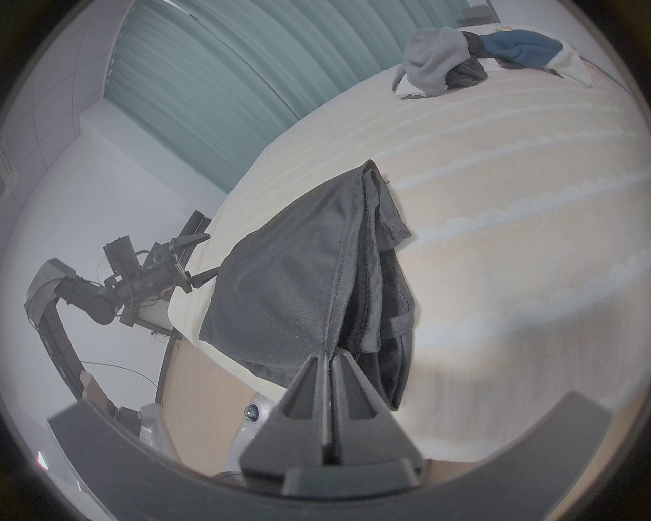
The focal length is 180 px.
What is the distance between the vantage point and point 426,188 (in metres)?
0.151

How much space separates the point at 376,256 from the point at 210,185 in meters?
2.787

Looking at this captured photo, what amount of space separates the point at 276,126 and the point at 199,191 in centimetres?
141.3

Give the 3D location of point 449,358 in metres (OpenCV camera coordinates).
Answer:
(0.074, 0.057, 0.083)

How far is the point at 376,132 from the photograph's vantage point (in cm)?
26.5

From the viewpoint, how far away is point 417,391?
8.5 cm

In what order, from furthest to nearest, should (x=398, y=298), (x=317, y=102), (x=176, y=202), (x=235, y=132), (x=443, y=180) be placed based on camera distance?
(x=176, y=202) → (x=235, y=132) → (x=317, y=102) → (x=443, y=180) → (x=398, y=298)

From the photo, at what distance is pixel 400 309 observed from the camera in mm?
110

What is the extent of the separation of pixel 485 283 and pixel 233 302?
0.268 m

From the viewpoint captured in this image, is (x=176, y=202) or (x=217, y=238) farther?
(x=176, y=202)

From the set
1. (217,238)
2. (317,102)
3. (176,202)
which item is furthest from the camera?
(176,202)

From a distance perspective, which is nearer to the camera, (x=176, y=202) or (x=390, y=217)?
(x=390, y=217)

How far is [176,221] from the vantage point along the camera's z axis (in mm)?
1869

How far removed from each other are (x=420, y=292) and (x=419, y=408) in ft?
0.249

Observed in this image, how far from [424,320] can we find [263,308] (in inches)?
5.90

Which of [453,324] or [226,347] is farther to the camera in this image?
[226,347]

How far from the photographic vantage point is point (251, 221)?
15.94 inches

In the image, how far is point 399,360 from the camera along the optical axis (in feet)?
0.309

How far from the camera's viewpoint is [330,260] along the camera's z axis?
153mm

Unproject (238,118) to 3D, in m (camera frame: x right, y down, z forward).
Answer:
(-0.851, -1.391, 1.310)

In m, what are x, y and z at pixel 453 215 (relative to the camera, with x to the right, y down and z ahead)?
(0.105, -0.037, 0.121)

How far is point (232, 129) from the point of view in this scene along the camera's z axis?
4.636 ft

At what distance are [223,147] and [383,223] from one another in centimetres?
227.0
